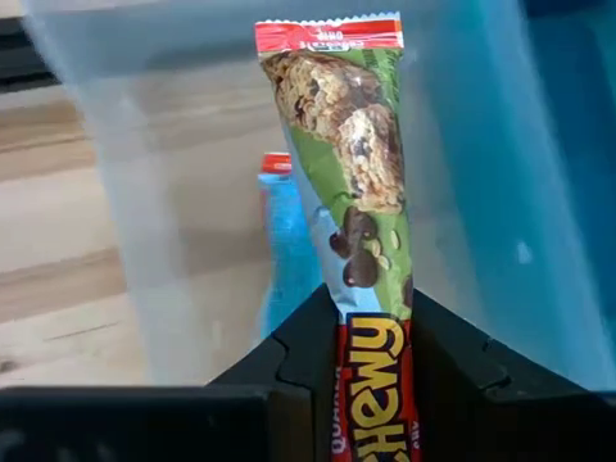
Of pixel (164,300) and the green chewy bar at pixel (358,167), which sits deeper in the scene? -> pixel (164,300)
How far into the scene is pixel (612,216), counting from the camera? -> 8.7 inches
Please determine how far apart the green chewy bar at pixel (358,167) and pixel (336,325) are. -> 1.3 inches
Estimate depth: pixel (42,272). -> 7.3 inches
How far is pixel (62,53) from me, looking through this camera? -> 7.3 inches
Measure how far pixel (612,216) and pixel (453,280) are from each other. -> 4.1 inches
